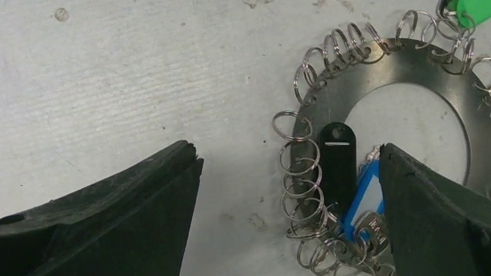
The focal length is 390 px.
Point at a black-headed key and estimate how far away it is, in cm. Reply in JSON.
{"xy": [338, 157], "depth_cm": 21.3}
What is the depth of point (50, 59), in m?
0.19
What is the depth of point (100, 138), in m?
0.19
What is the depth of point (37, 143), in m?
0.18
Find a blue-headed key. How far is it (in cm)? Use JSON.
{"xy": [364, 200], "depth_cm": 21.4}
